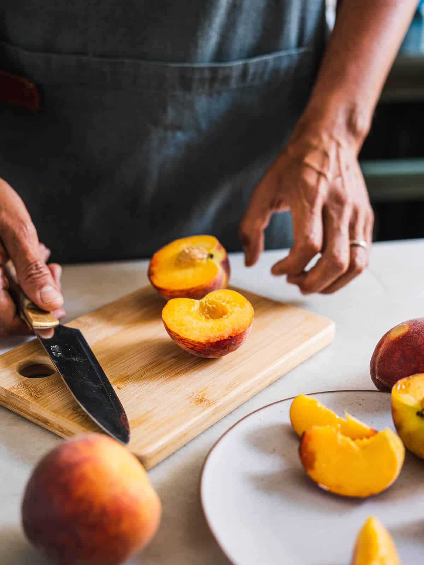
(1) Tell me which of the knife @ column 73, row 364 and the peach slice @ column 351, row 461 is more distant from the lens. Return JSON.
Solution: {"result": "knife"}
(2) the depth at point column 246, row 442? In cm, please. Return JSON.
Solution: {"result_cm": 66.0}
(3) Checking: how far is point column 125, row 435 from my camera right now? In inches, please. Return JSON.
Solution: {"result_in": 26.4}
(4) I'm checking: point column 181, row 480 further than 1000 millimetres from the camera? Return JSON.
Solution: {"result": false}
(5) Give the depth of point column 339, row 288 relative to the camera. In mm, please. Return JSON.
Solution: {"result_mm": 897}
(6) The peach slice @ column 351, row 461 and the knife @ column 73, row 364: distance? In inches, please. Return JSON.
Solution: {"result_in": 9.8}
